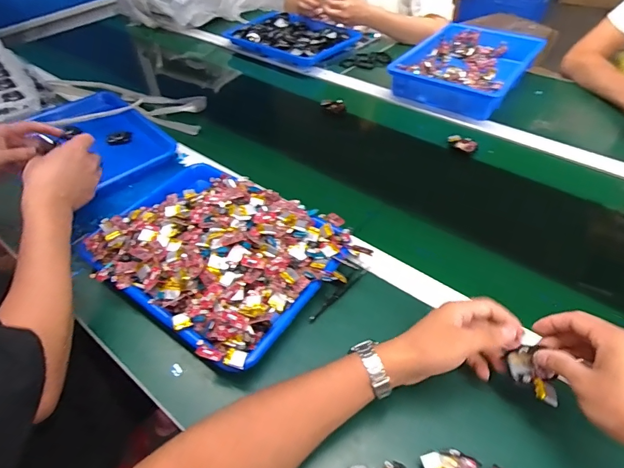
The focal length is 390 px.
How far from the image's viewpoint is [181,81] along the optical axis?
4.447ft

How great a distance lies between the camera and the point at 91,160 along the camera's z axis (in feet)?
1.75

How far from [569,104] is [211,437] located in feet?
3.05

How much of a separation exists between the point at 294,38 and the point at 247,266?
2.522 ft

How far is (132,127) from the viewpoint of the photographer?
2.608 ft

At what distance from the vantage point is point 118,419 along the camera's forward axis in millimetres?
667

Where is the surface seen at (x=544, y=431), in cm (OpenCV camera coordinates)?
(23.6, 20.1, 40.1)

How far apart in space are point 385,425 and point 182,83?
131.0 cm

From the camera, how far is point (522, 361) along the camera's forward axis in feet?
1.29

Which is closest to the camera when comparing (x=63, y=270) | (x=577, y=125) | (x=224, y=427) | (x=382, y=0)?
(x=224, y=427)

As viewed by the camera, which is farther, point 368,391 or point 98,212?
point 98,212

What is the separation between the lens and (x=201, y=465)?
0.33 metres

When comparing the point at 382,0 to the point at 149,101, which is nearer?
the point at 149,101

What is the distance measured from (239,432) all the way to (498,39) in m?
1.06

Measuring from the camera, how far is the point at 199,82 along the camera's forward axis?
4.333 ft

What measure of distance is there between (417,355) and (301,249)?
21.4 cm

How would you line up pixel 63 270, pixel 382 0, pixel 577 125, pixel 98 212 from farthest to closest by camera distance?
1. pixel 382 0
2. pixel 577 125
3. pixel 98 212
4. pixel 63 270

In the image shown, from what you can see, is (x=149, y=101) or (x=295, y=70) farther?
(x=295, y=70)

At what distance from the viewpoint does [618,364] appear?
1.017 ft

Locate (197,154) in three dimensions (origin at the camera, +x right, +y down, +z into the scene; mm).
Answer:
(-218, -151, 749)

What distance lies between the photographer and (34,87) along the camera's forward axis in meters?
0.81

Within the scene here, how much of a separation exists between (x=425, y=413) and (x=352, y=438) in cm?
8.7

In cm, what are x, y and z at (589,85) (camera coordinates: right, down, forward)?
(60.1, -32.2, 85.7)
